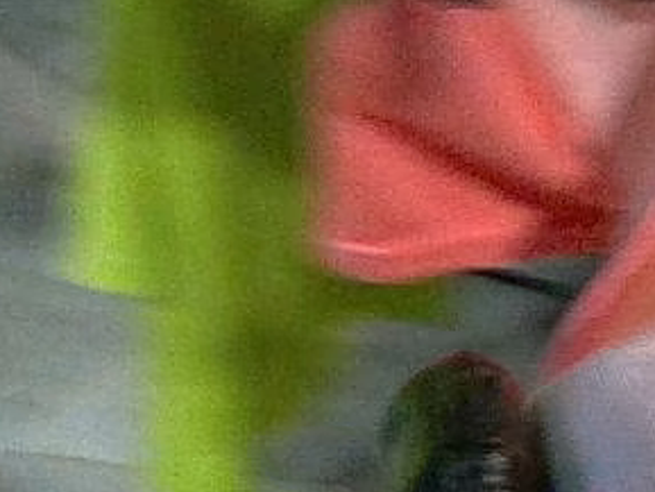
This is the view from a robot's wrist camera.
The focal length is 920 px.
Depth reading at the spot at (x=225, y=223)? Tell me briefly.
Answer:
Roughly 51.7 cm from the viewpoint.
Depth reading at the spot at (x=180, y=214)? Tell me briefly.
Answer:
Roughly 49.9 cm from the viewpoint.
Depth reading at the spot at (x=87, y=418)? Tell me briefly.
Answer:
Roughly 92.5 cm from the viewpoint.
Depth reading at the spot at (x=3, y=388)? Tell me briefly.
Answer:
Roughly 94.2 cm from the viewpoint.
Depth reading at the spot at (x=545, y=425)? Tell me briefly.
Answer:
Roughly 7.8 cm from the viewpoint.
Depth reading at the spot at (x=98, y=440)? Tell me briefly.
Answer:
Roughly 90.9 cm from the viewpoint.
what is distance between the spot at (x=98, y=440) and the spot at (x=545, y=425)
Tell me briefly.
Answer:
Looks like 88.2 cm.
